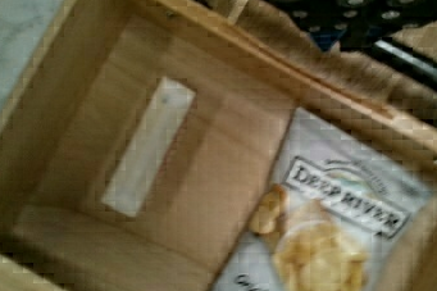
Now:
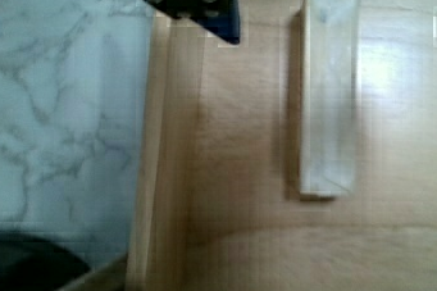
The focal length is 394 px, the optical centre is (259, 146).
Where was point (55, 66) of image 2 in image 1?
[3, 42]
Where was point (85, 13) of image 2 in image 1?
[38, 15]
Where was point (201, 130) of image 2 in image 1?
[70, 131]
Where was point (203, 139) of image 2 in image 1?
[69, 138]
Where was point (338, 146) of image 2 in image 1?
[138, 183]
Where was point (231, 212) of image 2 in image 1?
[66, 194]
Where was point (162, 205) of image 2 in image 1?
out of view
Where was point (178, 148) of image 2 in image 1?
[30, 142]
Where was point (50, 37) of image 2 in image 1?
[8, 21]
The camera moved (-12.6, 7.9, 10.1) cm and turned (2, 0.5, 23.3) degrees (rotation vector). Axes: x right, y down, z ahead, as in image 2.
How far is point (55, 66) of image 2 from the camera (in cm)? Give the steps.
In image 1: (3, 42)
Lens distortion: small
Corrected for the turn = (3, 42) rotated by (-2, -0.5, -23.3) degrees = (-18, 166)
Parallax in y = 166 − 66 = 100 px
Pixels from centre = 166 − 146 = 20 px
Depth = (focal length × move down − pixels from centre × move ahead) ÷ parallax = (394 × 7.9 − 20 × 10.1) ÷ 100 = (3112.6 − 202) ÷ 100 = 2910.6 ÷ 100 = 29.1 cm
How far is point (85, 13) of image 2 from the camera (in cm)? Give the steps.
In image 1: (38, 15)
Lens distortion: small
Corrected for the turn = (38, 15) rotated by (-2, -0.5, -23.3) degrees = (4, 127)
Parallax in y = 127 − 13 = 114 px
Pixels from centre = 127 − 146 = -19 px
Depth = (focal length × move down − pixels from centre × move ahead) ÷ parallax = (394 × 7.9 − (-19) × 10.1) ÷ 114 = (3112.6 − (-191.9)) ÷ 114 = 3304.5 ÷ 114 = 29.0 cm
